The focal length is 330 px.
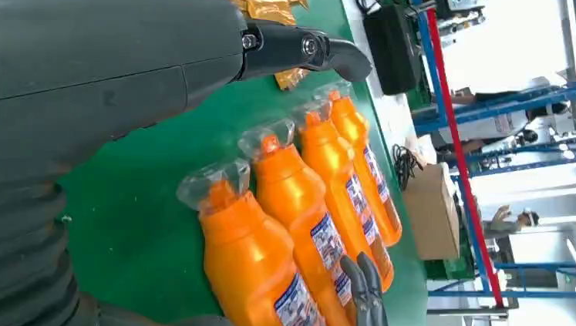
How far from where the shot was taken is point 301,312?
30.1 cm

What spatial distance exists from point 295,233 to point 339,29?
1.833ft

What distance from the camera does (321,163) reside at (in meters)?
0.438

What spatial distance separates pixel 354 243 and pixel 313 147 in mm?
145

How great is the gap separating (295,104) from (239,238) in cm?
28.3

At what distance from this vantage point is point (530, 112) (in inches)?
89.85

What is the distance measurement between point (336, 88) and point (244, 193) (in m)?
0.310

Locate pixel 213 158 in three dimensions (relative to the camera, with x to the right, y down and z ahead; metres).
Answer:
(-0.075, -0.005, 0.331)

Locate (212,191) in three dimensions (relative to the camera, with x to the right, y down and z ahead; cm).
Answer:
(-6.0, 2.3, 26.6)

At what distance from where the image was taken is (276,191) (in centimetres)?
34.0

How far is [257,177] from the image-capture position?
0.354m

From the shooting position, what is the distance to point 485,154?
9.361 ft

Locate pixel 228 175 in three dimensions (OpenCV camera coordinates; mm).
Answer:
(-49, 10, 272)

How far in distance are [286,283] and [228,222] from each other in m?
0.077

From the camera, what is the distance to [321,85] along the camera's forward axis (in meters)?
0.600

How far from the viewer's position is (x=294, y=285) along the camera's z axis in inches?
11.77

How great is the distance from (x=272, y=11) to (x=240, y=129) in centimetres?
19.9

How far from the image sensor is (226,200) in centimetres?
27.1
